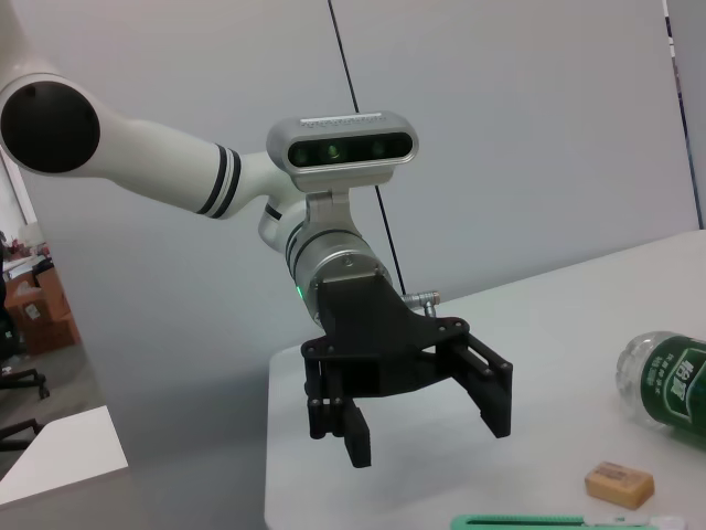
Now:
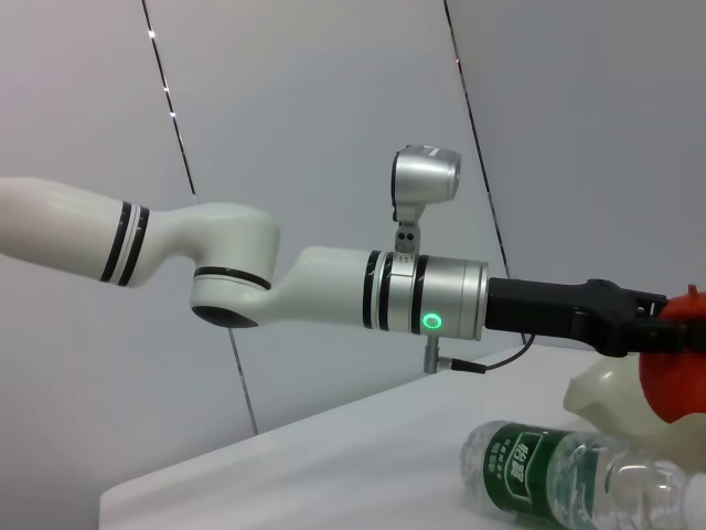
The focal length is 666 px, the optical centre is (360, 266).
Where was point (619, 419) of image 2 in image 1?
out of view
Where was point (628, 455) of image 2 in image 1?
out of view
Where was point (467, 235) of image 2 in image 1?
[641, 108]
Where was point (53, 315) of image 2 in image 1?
hidden
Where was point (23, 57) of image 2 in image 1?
out of view
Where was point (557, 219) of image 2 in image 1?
out of view
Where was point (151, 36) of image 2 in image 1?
out of view
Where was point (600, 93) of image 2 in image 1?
out of view
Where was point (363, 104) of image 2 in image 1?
out of view
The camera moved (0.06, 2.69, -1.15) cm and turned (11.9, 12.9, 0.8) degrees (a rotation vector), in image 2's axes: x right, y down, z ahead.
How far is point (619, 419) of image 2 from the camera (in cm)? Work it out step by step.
Same point in image 1: out of view, so can't triangulate
Depth by eye ≈ 45.5 cm
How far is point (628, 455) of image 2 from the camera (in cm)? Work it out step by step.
Same point in image 1: out of view, so can't triangulate
Depth by eye ≈ 38.5 cm
